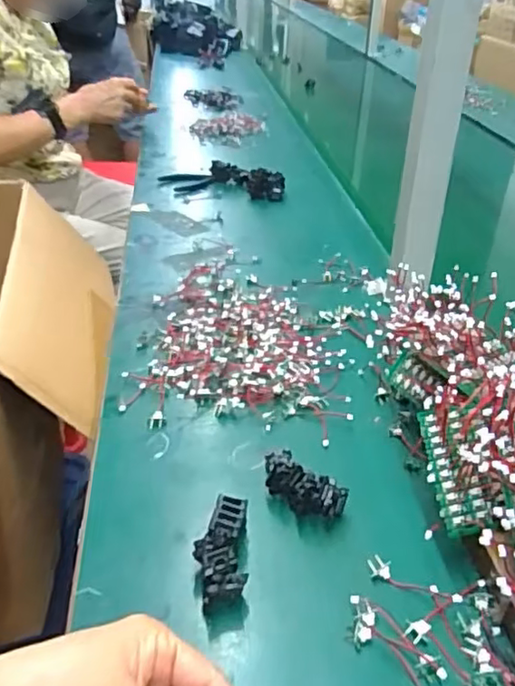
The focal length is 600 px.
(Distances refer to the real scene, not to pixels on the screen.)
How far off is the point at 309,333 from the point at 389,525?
24.0 cm

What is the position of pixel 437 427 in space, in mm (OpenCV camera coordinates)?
(126, 58, 411)

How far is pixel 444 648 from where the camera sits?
36.6 centimetres

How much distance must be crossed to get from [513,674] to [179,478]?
26.0 cm

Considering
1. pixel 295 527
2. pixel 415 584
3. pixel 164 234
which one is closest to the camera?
pixel 415 584

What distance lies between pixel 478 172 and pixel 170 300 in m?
0.84

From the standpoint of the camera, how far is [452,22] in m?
0.51

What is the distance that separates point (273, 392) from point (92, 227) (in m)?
0.89

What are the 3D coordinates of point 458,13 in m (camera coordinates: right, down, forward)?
(0.185, -0.306, 0.502)

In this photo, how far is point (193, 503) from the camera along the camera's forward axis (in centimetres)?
46.4

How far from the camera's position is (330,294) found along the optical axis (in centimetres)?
70.1

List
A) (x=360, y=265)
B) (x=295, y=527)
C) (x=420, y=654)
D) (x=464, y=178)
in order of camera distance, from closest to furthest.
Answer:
(x=420, y=654), (x=295, y=527), (x=360, y=265), (x=464, y=178)

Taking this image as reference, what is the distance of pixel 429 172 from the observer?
668 mm

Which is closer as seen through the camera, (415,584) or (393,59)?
(415,584)

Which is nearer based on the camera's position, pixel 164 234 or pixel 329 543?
pixel 329 543

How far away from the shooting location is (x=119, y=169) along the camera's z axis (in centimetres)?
189.8

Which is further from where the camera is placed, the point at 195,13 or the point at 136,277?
the point at 195,13

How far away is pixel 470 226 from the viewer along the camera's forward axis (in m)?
1.18

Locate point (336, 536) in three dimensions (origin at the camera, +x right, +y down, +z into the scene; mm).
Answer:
(58, 135, 438)

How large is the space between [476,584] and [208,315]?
371mm

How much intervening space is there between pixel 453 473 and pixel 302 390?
183 mm

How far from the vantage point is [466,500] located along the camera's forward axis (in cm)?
39.4

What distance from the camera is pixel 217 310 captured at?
0.66m
